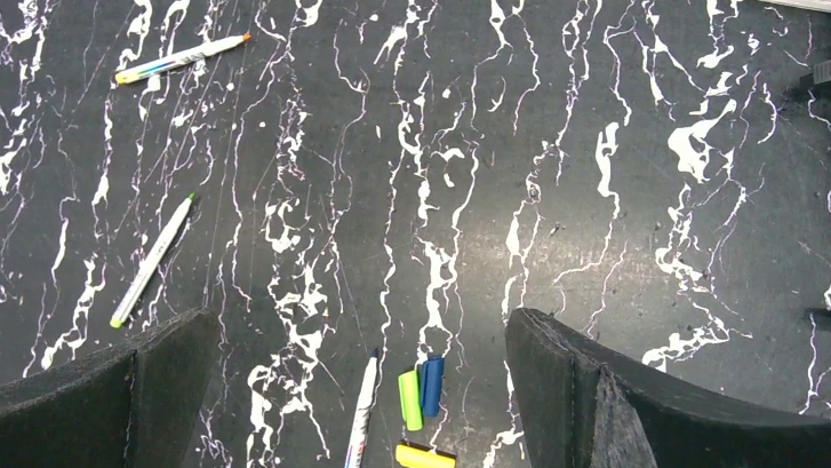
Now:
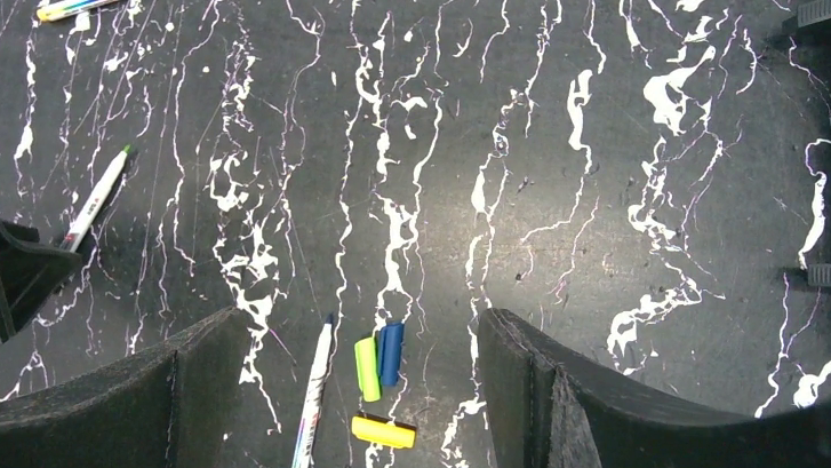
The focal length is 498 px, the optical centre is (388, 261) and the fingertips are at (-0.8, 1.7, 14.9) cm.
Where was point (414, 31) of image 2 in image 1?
[451, 88]
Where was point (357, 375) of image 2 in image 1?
[400, 406]
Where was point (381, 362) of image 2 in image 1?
[423, 394]
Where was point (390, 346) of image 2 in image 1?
[431, 379]
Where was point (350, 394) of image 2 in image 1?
[394, 423]
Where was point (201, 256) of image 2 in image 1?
[257, 294]
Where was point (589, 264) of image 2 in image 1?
[618, 304]
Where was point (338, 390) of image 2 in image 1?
[383, 420]
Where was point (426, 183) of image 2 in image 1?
[464, 228]
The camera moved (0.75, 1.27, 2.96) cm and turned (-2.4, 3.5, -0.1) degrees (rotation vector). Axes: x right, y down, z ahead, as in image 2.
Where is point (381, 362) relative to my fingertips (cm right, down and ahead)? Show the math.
Match in image 1: (423, 394)
Lens distortion: small
Corrected for the turn = (423, 394) rotated by (2.4, -3.5, 0.1) degrees = (392, 372)
Disparity in x = 392 − 381 = 11 px
Pixels from centre = 392 − 388 = 4 px
Depth = (focal length × move right − pixels from centre × move ahead) ÷ disparity = (498 × 0.75 − 4 × 2.96) ÷ 11 = (373.5 − 11.84) ÷ 11 = 361.66 ÷ 11 = 32.9 cm
Right of the camera = (x − centre x) × depth ÷ focal length = (381 − 388) × 32.9 ÷ 498 = -0.5 cm
Down from the camera = (y − centre y) × depth ÷ focal length = (362 − 261) × 32.9 ÷ 498 = 6.7 cm
From the fingertips = (right, down, depth) − fingertips = (-0.5, 6.7, 32.9) − (-0.8, 1.7, 14.9) = (0.3, 5.0, 18.0) cm
Between the fingers? no
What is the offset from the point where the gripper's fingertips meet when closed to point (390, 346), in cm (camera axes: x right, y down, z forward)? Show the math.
Match in image 1: (431, 379)
Lens distortion: small
Corrected for the turn = (431, 379) rotated by (2.4, -3.5, 0.1) degrees = (400, 357)
Disparity in y = 357 − 346 = 11 px
Pixels from centre = 357 − 261 = 96 px
Depth = (focal length × move down − pixels from centre × move ahead) ÷ disparity = (498 × 1.27 − 96 × 2.96) ÷ 11 = (632.46 − 284.16) ÷ 11 = 348.3 ÷ 11 = 31.7 cm
Right of the camera = (x − centre x) × depth ÷ focal length = (390 − 388) × 31.7 ÷ 498 = 0.1 cm
Down from the camera = (y − centre y) × depth ÷ focal length = (346 − 261) × 31.7 ÷ 498 = 5.4 cm
From the fingertips = (right, down, depth) − fingertips = (0.1, 5.4, 31.7) − (-0.8, 1.7, 14.9) = (0.9, 3.7, 16.8) cm
Between the fingers? no
